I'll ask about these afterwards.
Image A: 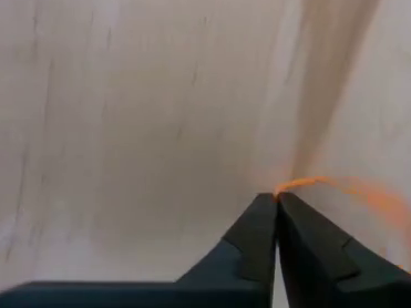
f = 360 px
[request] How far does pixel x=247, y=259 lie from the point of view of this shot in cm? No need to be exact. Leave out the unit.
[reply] 6
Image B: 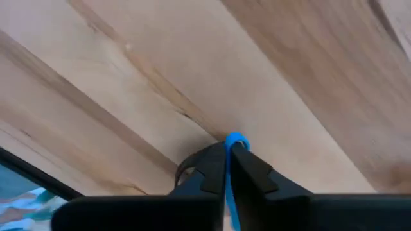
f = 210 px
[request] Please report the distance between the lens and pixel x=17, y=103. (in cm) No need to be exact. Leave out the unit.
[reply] 13
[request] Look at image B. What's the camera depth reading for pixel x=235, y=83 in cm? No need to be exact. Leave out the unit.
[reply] 10
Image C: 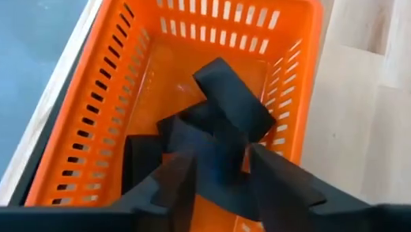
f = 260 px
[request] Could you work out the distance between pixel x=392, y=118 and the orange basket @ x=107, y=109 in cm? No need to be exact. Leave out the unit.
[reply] 18
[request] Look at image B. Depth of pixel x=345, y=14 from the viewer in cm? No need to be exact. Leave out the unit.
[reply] 8
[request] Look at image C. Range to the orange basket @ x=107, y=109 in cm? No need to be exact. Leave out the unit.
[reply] 15
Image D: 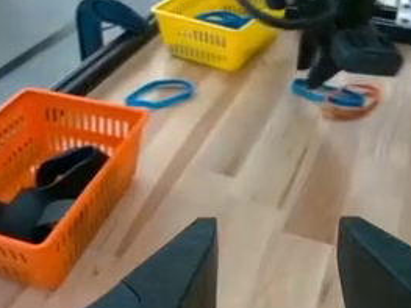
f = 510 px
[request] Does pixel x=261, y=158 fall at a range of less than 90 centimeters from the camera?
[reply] yes
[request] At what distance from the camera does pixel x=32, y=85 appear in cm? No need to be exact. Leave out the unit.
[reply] 228
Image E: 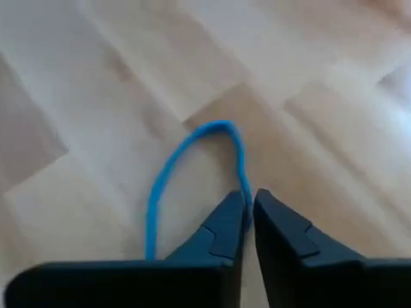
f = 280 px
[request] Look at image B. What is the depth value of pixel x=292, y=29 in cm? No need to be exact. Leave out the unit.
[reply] 9
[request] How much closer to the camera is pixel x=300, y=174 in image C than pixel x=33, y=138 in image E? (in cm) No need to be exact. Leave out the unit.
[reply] 5
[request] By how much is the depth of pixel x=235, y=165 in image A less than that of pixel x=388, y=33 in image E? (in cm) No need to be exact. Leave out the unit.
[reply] 4
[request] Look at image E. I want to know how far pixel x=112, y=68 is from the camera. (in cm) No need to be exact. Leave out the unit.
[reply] 14
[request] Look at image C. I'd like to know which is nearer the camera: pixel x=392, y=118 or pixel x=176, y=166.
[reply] pixel x=176, y=166
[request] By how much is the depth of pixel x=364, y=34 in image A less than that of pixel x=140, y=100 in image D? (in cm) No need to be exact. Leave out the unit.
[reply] 40
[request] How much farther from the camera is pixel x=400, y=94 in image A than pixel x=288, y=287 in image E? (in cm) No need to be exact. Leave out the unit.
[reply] 5
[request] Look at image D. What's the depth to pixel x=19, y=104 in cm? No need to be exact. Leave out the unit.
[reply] 42
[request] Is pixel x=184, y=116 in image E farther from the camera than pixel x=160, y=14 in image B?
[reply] yes
